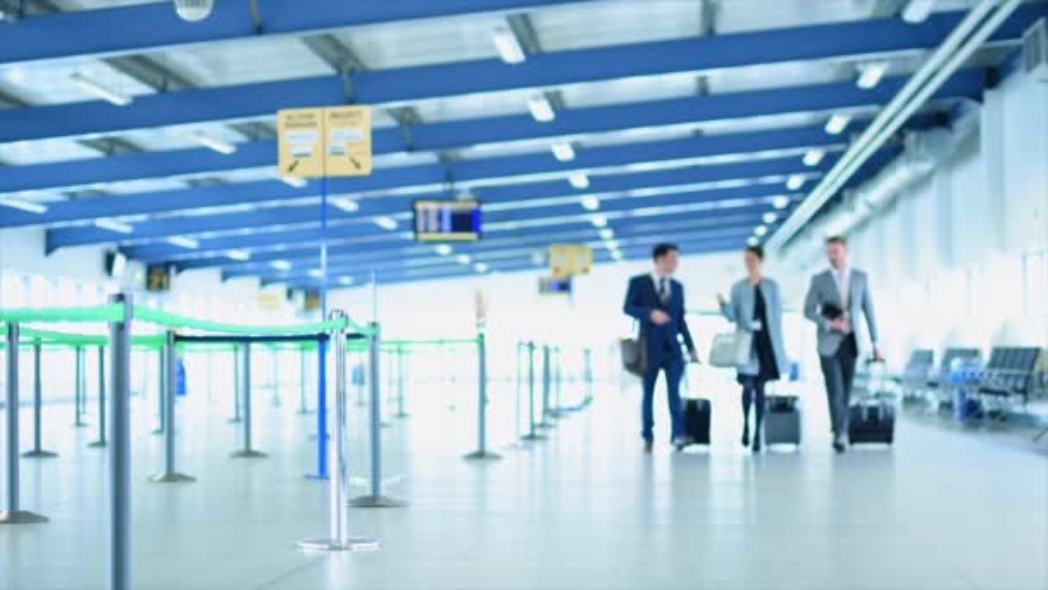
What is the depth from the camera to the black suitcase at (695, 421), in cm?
1092.2
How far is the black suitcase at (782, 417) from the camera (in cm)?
1089.8
